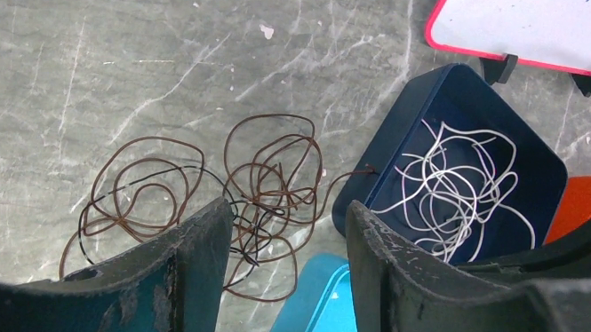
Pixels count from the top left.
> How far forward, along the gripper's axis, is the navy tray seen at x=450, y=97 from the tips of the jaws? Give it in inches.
Only counting the approach direction, the navy tray seen at x=450, y=97 is forward of the fingertip plane by 8.8 inches.
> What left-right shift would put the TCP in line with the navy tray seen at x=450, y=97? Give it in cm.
The TCP must translate sideways to align with the navy tray seen at x=450, y=97, by 15.7 centimeters right.
